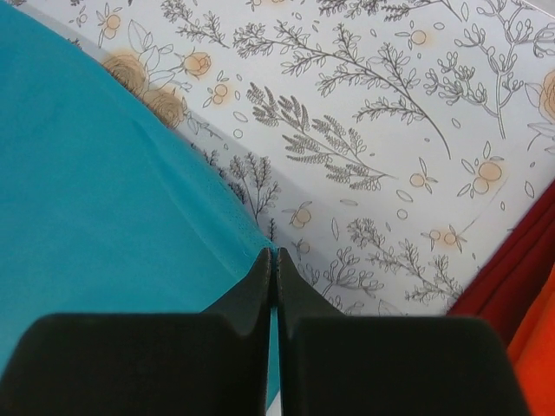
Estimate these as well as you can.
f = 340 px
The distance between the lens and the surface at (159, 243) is 22.7 cm.
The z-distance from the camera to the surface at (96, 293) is 23.2 cm.
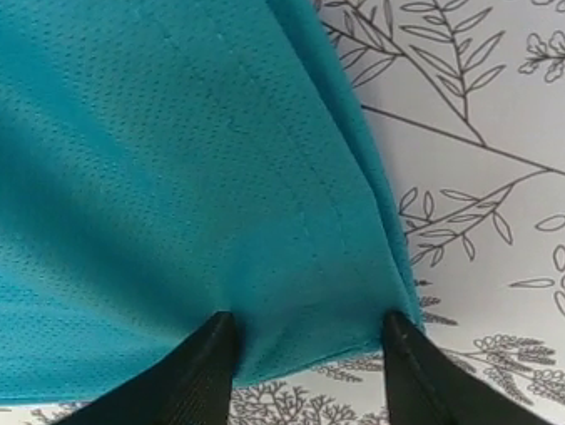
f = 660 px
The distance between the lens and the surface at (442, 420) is 8.3 cm.
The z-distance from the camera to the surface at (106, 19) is 11.6 cm.
